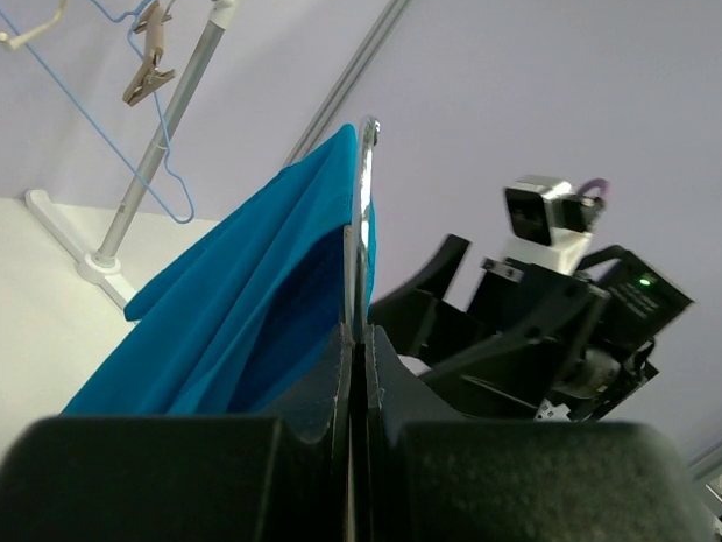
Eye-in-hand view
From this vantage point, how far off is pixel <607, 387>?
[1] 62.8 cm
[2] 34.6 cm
2
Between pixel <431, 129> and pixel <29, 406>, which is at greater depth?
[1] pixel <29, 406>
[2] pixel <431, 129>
2
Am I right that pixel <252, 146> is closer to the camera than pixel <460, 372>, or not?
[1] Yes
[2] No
2
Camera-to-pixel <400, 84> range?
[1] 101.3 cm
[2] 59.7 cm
1
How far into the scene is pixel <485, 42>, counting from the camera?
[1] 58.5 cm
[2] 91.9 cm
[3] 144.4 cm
2
